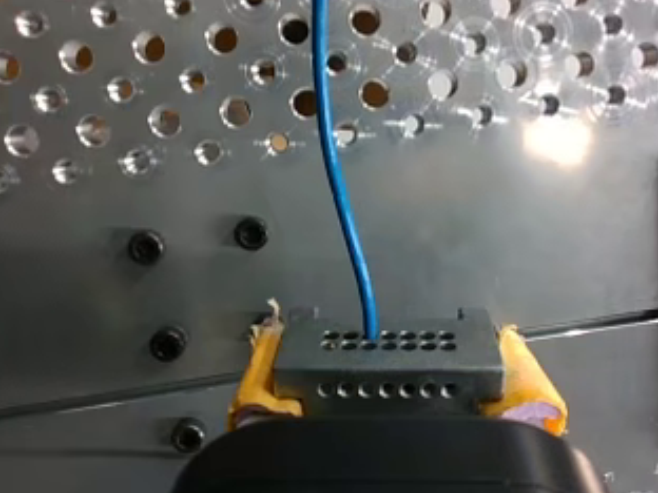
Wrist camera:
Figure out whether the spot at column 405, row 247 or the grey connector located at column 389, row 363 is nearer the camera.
The grey connector located at column 389, row 363, it seems.
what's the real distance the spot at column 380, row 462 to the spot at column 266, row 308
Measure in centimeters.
It comes to 12.2 cm.
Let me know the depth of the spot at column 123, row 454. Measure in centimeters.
Depth: 20.5 cm.
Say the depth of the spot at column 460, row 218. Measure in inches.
It's about 7.5 in away.
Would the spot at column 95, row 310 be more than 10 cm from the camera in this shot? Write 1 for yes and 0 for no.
1
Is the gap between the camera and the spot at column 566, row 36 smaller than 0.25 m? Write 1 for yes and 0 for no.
1
